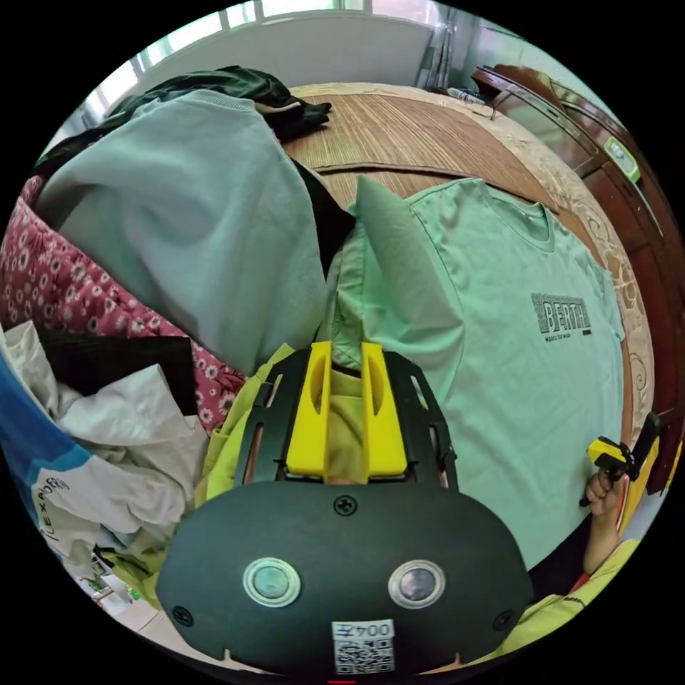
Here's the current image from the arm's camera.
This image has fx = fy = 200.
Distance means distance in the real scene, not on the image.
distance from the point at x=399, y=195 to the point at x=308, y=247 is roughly 20 cm
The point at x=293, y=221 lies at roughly 16 cm from the camera.
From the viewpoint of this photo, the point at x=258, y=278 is 15 cm away.
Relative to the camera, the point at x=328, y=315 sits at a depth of 21 cm.
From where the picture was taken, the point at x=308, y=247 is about 17 cm away.
